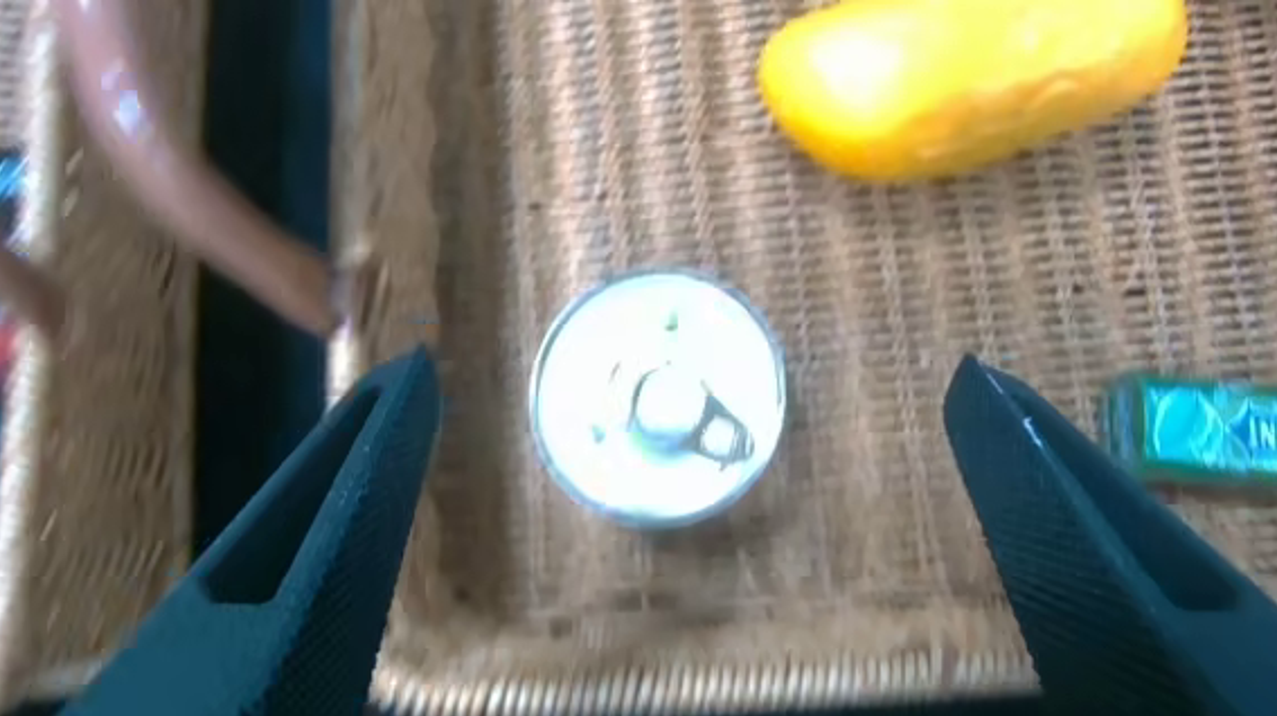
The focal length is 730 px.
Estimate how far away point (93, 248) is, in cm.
18.6
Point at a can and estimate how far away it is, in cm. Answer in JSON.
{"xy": [661, 404], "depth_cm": 19.0}
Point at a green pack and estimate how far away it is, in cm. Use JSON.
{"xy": [1251, 428], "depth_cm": 20.5}
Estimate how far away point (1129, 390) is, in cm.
21.4
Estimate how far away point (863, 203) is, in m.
0.24
